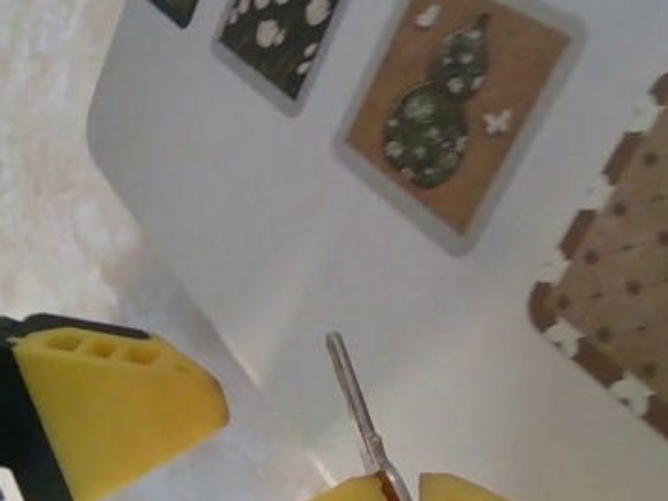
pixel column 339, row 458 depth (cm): 12.8
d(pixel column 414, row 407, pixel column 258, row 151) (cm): 6.4
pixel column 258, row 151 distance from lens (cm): 15.2
